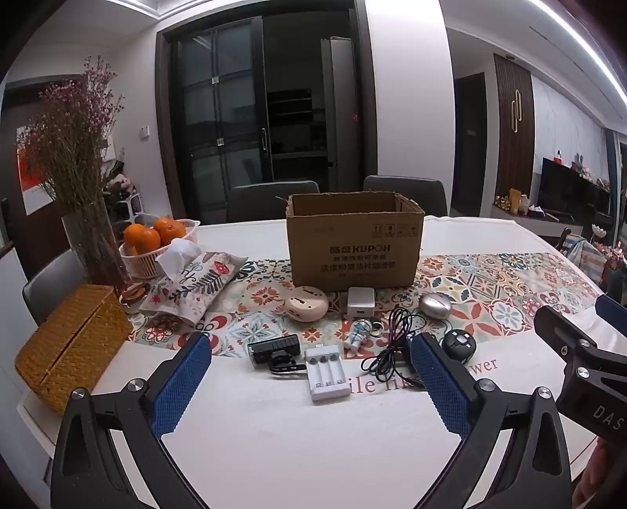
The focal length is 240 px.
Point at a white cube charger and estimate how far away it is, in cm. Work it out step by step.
Position in the image: (360, 306)
Edges: (347, 301), (374, 303)
Apparent span = sqrt((374 - 347)^2 + (303 - 301)^2) = 27 px
Physical span ≈ 4.3 cm
Depth = focal length * physical span / apparent span = 240 * 4.3 / 27 = 38.2 cm
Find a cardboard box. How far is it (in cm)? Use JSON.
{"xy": [347, 239], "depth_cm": 37.8}
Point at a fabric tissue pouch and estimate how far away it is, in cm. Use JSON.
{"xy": [186, 297], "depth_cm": 35.8}
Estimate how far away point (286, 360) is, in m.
0.299
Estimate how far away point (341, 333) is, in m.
0.348
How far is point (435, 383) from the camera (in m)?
0.080
